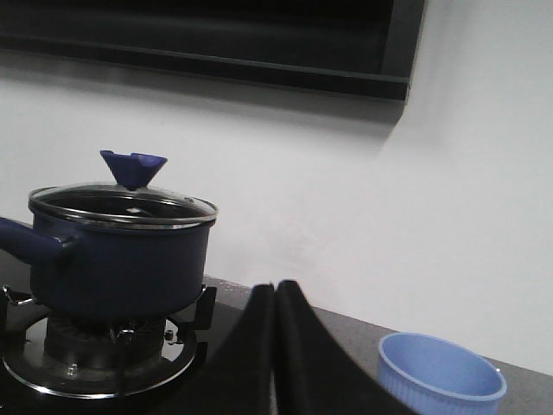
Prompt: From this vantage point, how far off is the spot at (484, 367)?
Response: Roughly 11.9in.

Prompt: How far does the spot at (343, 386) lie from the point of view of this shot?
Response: Roughly 2.5in.

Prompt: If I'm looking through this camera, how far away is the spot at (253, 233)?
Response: Roughly 25.9in.

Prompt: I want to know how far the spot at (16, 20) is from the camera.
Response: Roughly 28.9in.

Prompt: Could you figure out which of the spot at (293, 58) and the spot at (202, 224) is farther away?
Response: The spot at (293, 58).

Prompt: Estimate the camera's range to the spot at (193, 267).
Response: Roughly 15.6in.

